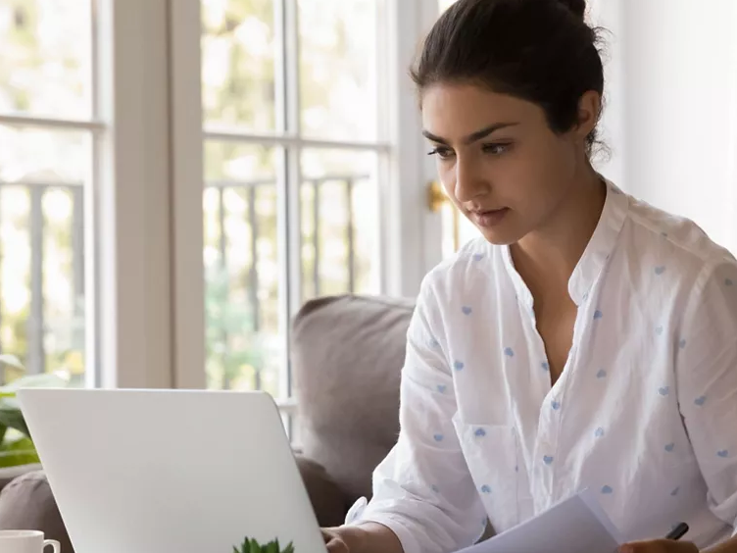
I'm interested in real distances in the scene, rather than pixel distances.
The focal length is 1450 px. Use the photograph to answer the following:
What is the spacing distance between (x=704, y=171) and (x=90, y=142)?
1202 mm

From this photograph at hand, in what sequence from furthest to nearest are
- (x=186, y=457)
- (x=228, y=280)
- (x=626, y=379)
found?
1. (x=228, y=280)
2. (x=626, y=379)
3. (x=186, y=457)

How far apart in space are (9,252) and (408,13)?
996 millimetres

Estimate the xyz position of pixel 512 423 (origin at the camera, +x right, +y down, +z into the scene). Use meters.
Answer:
(0.15, 0.16, 1.54)

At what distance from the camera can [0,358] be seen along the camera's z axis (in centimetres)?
219

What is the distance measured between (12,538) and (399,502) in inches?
18.7

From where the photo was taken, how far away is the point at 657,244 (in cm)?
149

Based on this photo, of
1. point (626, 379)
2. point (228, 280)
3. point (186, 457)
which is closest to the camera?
point (186, 457)

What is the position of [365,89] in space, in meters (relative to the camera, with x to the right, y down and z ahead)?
(-0.01, -0.39, 3.06)

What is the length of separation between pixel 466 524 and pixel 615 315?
0.31 meters

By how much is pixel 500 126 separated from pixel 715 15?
1601mm

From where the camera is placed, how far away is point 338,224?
3.01 m

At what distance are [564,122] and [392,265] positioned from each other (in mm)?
1585

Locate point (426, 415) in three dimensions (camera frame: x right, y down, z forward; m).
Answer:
(0.07, 0.16, 1.63)

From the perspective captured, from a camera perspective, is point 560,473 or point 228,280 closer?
point 560,473

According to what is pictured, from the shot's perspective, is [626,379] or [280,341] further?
[280,341]

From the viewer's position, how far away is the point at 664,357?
1427mm

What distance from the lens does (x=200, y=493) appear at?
111cm

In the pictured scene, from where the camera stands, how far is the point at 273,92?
2909 mm

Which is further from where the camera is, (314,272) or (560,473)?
(314,272)

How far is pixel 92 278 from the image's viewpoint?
2658mm

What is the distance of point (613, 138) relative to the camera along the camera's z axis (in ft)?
10.4

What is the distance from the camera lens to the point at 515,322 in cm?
157
